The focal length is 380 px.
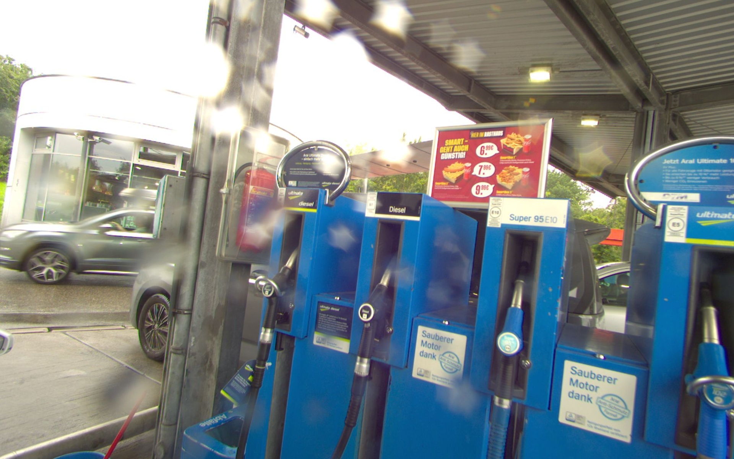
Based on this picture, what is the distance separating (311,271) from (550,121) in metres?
2.10

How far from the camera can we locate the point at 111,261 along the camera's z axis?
23.8ft

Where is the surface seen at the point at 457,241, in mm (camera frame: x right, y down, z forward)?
(312, 6, 1328)

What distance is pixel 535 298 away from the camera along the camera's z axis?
7.24 feet

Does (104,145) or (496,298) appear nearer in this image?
(496,298)

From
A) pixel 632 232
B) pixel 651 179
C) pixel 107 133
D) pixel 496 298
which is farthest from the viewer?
pixel 107 133

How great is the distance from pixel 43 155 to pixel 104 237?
10.6 meters

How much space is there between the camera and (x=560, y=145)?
1094 millimetres

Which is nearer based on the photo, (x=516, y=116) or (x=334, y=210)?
(x=516, y=116)

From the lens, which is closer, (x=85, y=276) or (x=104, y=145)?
(x=85, y=276)

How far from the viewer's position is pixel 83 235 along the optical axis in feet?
22.9

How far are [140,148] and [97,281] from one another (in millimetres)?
7151

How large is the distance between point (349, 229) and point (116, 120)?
1444 centimetres

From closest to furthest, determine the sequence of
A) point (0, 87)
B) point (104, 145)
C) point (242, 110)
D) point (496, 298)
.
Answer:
point (242, 110)
point (496, 298)
point (104, 145)
point (0, 87)

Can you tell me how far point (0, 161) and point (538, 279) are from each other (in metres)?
42.2

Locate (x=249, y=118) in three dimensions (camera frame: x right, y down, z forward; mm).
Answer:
(-623, -612, 1971)

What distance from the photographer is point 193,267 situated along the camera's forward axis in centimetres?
367

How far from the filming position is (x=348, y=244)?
1476mm

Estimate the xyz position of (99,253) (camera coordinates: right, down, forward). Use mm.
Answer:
(-5098, 255, 7134)

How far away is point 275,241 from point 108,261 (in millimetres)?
6940

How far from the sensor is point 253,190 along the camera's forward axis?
5.97 ft

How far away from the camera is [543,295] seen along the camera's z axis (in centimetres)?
204

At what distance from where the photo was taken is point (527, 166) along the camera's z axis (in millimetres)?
1224
